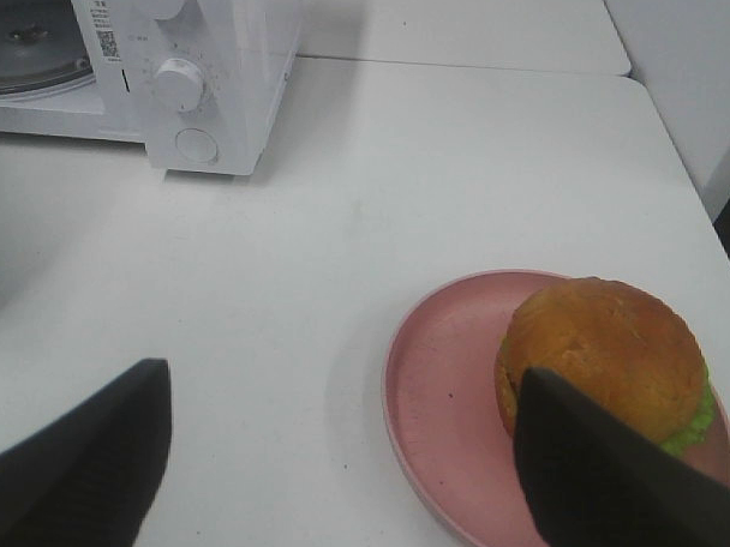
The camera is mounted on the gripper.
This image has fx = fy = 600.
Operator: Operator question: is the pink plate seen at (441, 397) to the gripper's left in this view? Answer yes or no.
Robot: No.
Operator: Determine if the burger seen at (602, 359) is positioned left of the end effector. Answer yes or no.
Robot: No.
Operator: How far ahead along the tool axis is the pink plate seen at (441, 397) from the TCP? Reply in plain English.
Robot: The pink plate seen at (441, 397) is 22.8 centimetres ahead.
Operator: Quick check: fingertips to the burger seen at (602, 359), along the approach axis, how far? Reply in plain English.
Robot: It's 15.6 centimetres.
